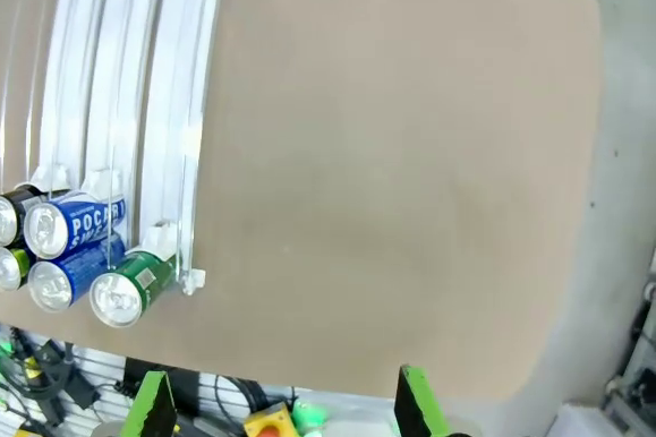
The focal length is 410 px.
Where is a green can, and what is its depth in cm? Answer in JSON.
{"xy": [124, 292], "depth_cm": 33.8}
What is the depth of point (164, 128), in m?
0.43
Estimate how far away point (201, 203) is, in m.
0.46
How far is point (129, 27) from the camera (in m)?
0.40
